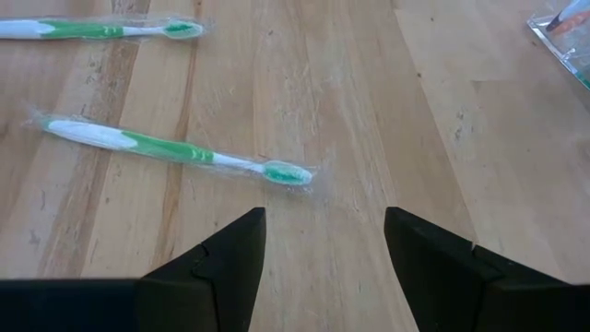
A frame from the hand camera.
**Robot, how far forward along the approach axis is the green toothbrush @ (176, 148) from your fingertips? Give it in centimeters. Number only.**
9.2

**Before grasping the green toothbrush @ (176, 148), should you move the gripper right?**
No.

